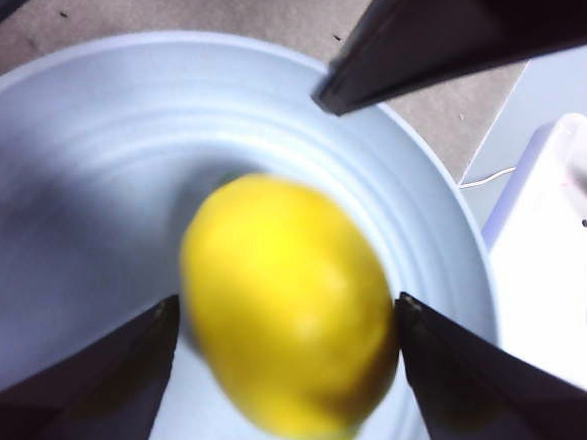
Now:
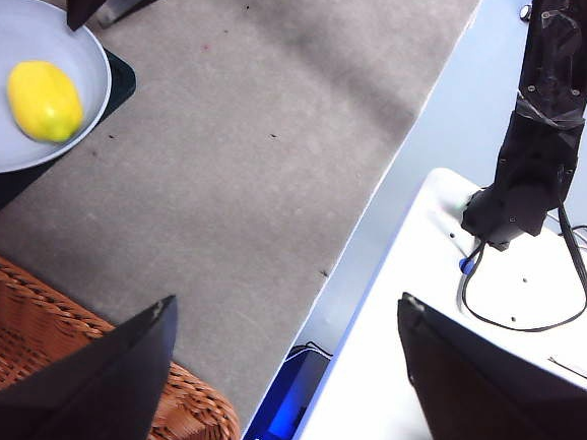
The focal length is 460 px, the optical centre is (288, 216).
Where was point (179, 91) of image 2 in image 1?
out of view
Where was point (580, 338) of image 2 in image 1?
out of view
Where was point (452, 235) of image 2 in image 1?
[584, 222]
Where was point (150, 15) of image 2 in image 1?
out of view
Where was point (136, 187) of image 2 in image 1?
hidden
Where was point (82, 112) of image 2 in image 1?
out of view
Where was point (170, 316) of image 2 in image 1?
on the gripper
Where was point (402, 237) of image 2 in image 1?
[516, 222]
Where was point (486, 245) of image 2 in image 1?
out of view
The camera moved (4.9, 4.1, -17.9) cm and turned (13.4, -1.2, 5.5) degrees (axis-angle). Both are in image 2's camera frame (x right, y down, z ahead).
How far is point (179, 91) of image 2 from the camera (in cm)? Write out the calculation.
In image 1: out of view, so can't triangulate
Depth ≈ 50.4 cm
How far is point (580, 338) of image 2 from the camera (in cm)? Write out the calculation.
In image 1: out of view, so can't triangulate
Depth ≈ 49.0 cm
